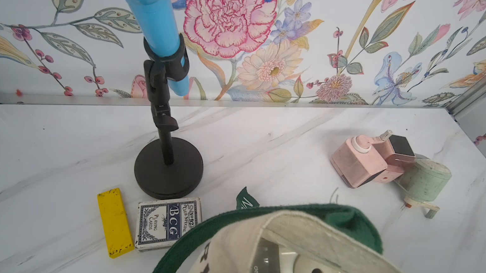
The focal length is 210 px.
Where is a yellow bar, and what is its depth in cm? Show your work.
Pixel: (118, 238)
Edge pixels: (107, 191), (122, 254)
Apparent size = sqrt((122 - 107)^2 + (254 - 191)^2) = 65 px
Real size ≈ 9.1 cm
Distance = focal length * real size / apparent size = 210 * 9.1 / 65 = 29.4 cm
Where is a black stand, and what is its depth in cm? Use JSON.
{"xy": [168, 164], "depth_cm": 34.9}
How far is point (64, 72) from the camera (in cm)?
38.6
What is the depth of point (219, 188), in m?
0.366
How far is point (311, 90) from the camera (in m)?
0.517
